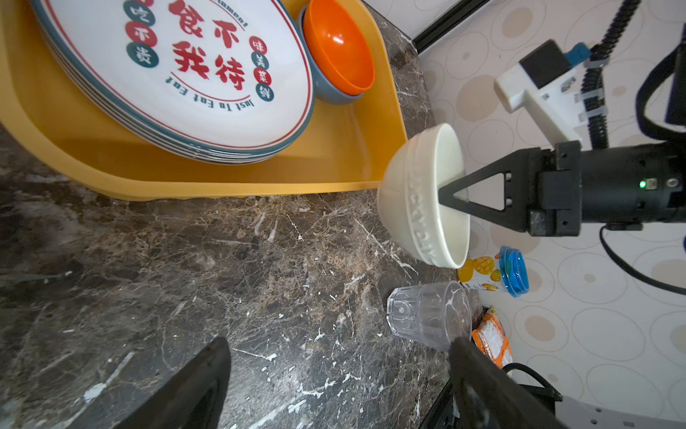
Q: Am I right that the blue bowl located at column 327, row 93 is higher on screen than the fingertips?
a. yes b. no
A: a
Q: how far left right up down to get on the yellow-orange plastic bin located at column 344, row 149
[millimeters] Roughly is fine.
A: Right: 10 millimetres and up: 10 millimetres.
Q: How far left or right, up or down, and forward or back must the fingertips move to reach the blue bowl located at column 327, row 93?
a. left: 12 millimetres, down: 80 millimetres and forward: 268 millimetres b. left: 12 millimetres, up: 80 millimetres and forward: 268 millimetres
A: b
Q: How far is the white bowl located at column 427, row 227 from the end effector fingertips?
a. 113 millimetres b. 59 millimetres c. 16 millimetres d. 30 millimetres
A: a
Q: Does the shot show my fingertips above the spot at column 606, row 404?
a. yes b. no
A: a
